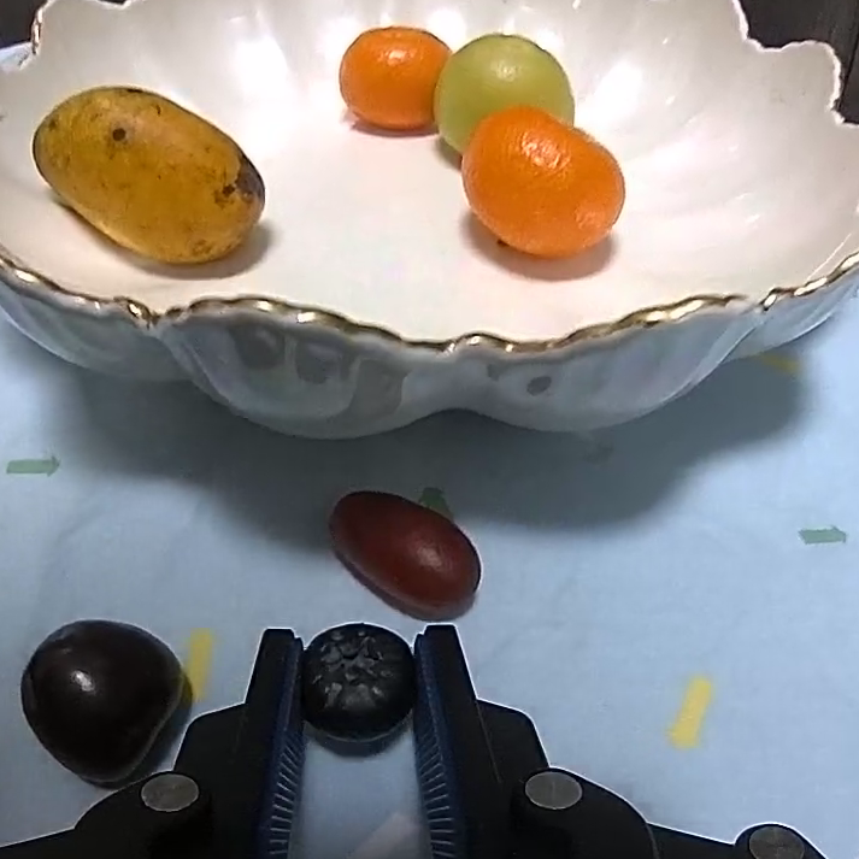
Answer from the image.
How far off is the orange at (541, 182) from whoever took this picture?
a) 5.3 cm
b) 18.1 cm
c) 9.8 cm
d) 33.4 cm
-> b)
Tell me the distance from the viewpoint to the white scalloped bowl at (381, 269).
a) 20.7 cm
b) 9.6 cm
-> a)
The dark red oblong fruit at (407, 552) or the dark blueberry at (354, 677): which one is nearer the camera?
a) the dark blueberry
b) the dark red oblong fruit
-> a)
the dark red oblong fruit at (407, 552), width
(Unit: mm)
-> 19 mm
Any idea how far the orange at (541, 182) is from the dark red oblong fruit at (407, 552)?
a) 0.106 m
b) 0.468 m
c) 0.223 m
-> a)
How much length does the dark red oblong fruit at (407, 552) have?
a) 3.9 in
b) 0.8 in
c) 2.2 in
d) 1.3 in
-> d)
